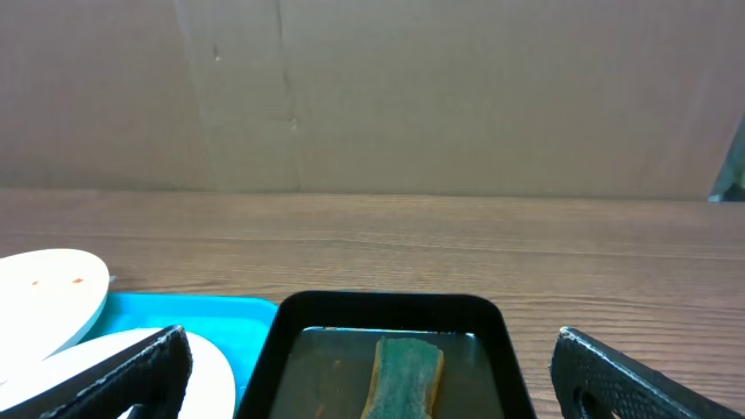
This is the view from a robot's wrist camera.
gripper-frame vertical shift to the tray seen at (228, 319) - down 182mm
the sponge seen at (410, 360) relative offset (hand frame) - right 30mm, down 152mm, forward 140mm
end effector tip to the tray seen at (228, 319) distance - 316mm
